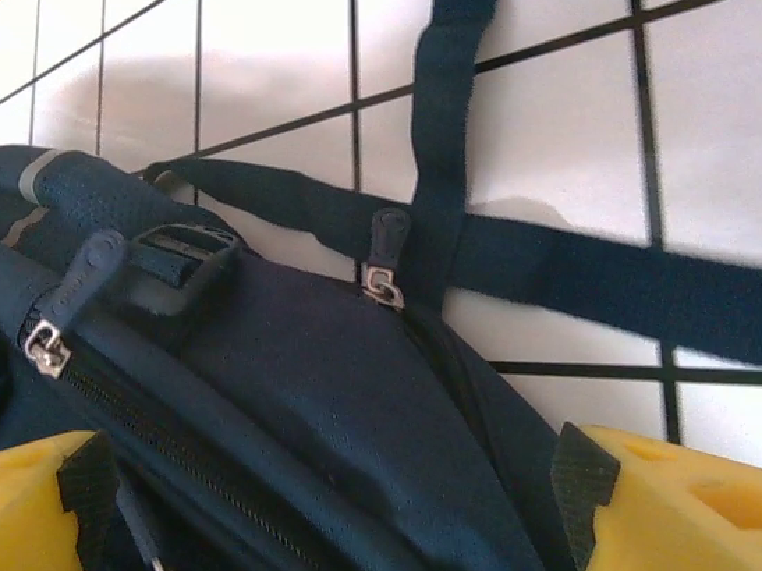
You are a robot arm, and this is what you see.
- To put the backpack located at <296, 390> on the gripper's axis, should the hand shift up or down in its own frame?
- Down.
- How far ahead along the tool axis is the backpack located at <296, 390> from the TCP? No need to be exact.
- 5 cm.
